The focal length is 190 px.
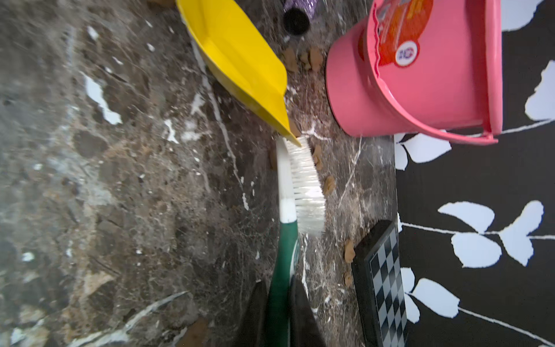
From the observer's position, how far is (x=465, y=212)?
0.445 metres

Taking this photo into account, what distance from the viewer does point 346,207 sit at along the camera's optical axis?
0.342 metres

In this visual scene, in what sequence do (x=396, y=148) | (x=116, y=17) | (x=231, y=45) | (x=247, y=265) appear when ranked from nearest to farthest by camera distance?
1. (x=231, y=45)
2. (x=116, y=17)
3. (x=247, y=265)
4. (x=396, y=148)

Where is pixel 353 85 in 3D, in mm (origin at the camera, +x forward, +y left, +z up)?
(264, -107, 118)

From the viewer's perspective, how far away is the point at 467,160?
437 mm

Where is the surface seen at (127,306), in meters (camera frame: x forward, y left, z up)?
(0.140, 0.107, -0.086)

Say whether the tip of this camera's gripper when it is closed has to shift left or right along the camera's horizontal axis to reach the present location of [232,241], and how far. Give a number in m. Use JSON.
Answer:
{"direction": "left", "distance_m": 0.043}

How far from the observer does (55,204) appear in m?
0.118

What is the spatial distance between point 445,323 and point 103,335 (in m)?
0.690

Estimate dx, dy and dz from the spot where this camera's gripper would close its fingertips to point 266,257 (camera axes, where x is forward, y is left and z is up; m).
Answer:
(0.129, 0.010, -0.034)

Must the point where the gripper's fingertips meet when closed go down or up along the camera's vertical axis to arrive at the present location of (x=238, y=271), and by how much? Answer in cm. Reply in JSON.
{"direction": "down", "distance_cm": 3.8}

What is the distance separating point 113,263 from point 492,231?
647mm

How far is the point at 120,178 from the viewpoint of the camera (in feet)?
0.454

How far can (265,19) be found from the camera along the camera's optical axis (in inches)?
8.98

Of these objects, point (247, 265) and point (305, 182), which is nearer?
point (305, 182)

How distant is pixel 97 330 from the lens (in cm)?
12.9

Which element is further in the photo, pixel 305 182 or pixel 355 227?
pixel 355 227

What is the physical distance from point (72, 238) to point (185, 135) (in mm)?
97

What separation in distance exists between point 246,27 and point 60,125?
0.127m

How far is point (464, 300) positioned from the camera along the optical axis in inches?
17.91

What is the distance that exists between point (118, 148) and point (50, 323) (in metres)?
0.106

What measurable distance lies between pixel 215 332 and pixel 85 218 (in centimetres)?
14.2

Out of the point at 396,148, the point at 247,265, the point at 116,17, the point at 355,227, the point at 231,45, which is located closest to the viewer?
the point at 231,45

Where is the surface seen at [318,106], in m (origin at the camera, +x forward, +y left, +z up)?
(0.293, -0.065, 0.101)

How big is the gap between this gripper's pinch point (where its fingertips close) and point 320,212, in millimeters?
46

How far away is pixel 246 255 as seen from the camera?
20.6 cm

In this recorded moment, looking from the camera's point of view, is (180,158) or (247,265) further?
(247,265)
